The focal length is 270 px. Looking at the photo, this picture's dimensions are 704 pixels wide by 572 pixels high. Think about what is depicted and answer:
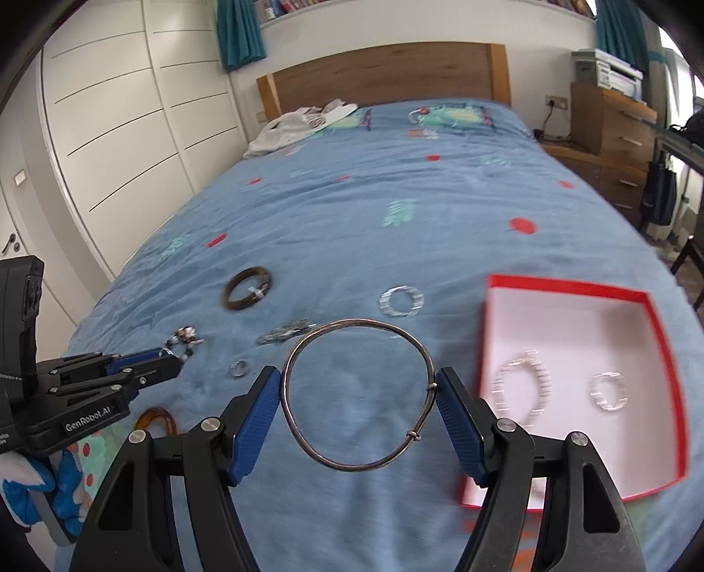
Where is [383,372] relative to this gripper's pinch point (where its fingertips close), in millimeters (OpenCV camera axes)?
(20, 24, 93)

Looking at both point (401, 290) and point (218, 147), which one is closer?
point (401, 290)

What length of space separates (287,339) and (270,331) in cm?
2.6

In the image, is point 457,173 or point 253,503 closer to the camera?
point 253,503

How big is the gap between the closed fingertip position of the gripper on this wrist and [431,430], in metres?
0.094

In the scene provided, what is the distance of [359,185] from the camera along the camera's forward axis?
21.16 inches

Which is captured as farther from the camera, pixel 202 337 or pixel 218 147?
pixel 218 147

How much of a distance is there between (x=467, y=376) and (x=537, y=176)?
0.572 metres

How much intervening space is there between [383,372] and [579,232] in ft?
1.242

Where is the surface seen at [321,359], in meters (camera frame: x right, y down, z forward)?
(-0.034, 0.055, 0.245)

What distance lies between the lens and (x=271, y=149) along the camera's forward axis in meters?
1.123

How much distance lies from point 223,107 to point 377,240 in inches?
73.62

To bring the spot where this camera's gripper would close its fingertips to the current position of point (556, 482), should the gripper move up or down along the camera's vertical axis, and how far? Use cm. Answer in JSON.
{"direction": "down", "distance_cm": 1.9}

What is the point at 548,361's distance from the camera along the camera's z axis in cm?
19.8

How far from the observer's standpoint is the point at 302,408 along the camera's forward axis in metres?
0.212

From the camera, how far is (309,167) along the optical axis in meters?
0.734

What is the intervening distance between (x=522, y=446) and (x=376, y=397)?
0.155 metres

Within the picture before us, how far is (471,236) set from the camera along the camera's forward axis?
13.61 inches

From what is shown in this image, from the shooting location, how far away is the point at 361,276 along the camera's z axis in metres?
0.318

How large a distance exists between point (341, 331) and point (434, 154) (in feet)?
2.041

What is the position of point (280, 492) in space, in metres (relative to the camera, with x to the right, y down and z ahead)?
(-0.059, 0.146, 0.161)

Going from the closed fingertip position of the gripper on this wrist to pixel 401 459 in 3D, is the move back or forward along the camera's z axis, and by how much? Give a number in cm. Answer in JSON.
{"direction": "forward", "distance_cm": 3.8}

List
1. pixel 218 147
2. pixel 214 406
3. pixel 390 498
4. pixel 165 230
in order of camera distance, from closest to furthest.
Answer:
pixel 390 498 < pixel 214 406 < pixel 165 230 < pixel 218 147

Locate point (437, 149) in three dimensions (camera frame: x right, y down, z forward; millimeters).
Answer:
(232, -446, 691)

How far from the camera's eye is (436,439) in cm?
17.3

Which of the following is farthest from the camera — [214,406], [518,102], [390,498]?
[518,102]

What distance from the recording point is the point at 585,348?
0.629 feet
